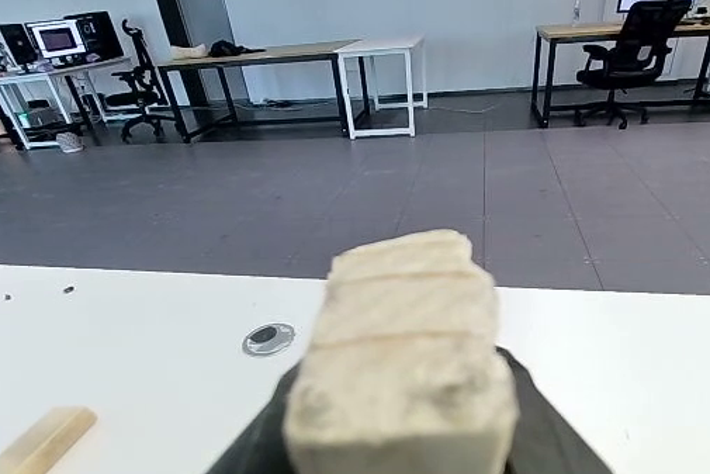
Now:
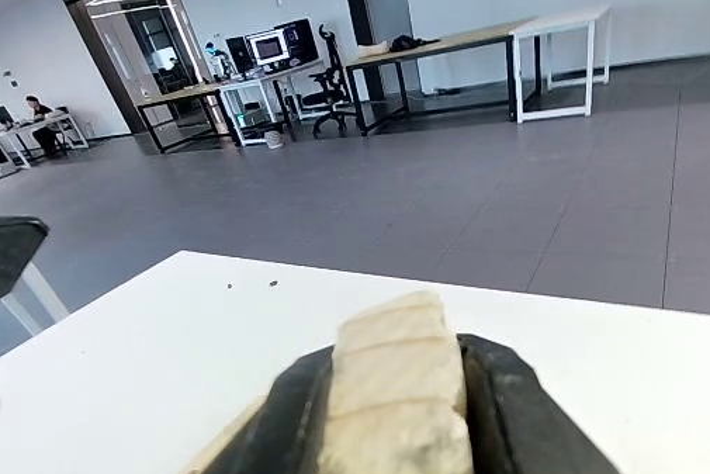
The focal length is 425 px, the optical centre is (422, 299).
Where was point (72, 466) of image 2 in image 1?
out of view
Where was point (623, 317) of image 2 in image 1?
hidden
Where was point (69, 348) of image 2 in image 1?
out of view
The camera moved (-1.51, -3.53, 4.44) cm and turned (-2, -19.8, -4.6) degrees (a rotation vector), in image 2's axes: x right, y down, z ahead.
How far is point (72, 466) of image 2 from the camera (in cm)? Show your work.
In image 1: out of view, so can't triangulate
Depth ≈ 38.4 cm
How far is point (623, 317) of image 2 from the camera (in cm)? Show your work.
In image 1: hidden, so can't triangulate
Depth ≈ 38.1 cm
